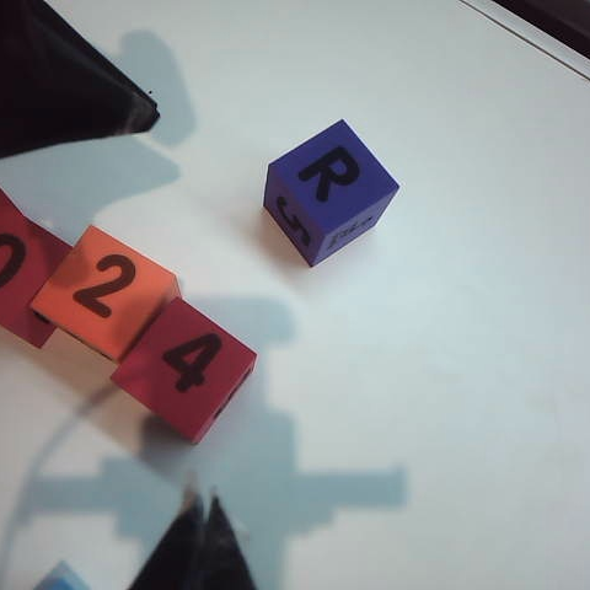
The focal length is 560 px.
(1) Should a centred tool travel away from or towards the right side of the frame to grab the red block near [16, 255]?
Solution: away from
(2) Tap the red block near [16, 255] on its right side, camera view. Does the red block near [16, 255] end up closer or farther, relative to the orange block near [106, 291]?
Solution: farther
